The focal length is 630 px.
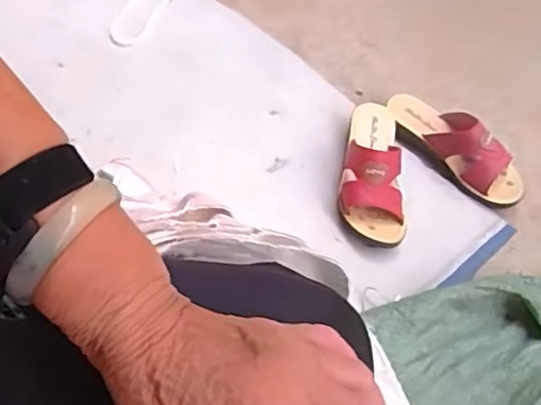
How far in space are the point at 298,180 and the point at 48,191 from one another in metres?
0.665

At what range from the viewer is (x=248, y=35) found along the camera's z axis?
41.60 inches

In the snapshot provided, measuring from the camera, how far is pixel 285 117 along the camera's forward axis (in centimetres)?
96.6

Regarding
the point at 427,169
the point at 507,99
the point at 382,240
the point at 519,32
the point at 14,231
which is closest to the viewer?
the point at 14,231

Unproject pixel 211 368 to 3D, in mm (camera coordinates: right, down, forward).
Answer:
(-23, 66, 248)

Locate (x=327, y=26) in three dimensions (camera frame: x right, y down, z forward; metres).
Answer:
(0.099, -0.309, 1.108)

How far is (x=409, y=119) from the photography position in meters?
0.955

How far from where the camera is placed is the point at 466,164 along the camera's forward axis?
0.904 metres

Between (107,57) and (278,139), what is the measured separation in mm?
319

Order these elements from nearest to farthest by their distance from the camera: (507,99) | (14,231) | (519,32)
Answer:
(14,231) → (507,99) → (519,32)

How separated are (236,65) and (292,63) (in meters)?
0.090

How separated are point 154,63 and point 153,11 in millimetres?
126

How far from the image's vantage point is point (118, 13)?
1.075 m

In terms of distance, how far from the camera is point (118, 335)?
0.254 m

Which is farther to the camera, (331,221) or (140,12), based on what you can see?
(140,12)

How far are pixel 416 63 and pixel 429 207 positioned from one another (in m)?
0.289

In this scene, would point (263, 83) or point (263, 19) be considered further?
point (263, 19)

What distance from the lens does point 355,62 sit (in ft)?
3.471

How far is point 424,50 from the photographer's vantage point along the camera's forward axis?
108.8 cm

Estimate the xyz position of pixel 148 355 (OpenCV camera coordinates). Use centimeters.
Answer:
(-4.9, 6.2, 25.1)

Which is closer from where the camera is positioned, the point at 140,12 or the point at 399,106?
the point at 399,106

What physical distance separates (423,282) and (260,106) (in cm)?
35.7

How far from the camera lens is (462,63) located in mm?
1067
